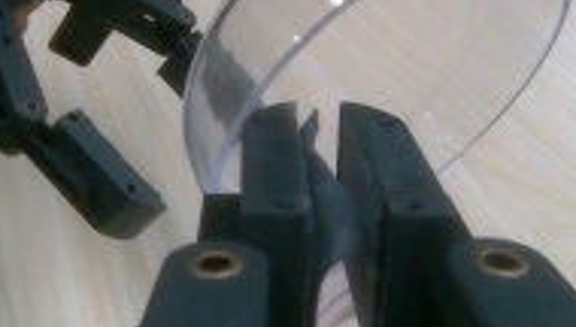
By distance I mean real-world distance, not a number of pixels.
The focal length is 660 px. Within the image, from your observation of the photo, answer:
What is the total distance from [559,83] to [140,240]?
0.278 metres

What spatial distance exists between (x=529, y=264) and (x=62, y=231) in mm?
240

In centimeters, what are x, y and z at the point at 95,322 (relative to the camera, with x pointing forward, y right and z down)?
(24.8, -7.2, 5.9)

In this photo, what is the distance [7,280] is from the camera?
0.842 ft

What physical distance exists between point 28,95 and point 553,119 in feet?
0.985

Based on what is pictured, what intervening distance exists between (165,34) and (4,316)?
12.1 cm

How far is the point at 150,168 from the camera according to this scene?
314 mm

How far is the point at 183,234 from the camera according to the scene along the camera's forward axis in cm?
28.5

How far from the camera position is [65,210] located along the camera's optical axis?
0.942 feet

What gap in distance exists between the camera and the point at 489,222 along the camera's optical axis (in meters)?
0.313

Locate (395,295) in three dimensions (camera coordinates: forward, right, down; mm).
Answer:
(78, 12, 15)

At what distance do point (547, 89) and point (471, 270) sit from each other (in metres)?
0.367

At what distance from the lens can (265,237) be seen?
0.076 m

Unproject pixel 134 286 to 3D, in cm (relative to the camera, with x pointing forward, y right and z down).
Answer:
(26.2, -6.1, 4.8)

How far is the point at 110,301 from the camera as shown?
255 millimetres

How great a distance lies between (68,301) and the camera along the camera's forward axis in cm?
25.3

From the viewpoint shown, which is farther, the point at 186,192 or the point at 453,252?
the point at 186,192

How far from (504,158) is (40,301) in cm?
23.6

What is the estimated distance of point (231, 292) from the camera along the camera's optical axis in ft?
0.212
